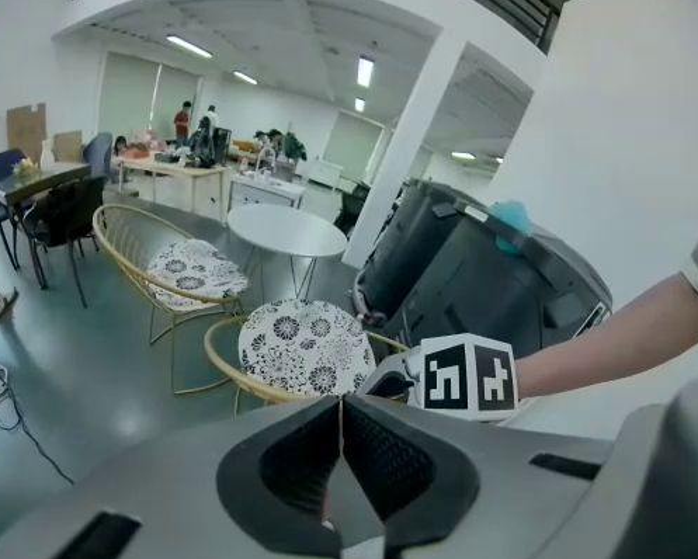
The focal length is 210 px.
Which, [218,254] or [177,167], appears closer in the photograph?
[218,254]

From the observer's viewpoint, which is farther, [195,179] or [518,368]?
[195,179]

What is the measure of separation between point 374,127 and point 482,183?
3114mm

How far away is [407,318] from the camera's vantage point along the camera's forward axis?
0.907 m

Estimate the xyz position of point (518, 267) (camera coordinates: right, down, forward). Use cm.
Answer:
(44.6, -3.4, 47.4)

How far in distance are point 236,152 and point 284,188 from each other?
429.0 centimetres

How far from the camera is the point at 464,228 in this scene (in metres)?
0.732

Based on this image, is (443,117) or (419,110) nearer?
(419,110)

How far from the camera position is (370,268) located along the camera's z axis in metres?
1.685

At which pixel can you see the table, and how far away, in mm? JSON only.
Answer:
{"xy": [288, 232], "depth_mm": 770}

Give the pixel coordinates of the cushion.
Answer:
[304, 347]

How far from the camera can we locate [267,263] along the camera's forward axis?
1808 millimetres

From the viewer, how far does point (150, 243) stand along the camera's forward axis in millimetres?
1406

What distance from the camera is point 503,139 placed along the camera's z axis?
3.043 metres

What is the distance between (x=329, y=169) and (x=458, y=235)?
5660 mm

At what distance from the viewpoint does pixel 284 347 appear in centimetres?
58.6

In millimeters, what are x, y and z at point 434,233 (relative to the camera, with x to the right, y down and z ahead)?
(504, -270, 1190)

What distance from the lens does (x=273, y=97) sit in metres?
4.326

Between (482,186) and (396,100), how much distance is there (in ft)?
9.613
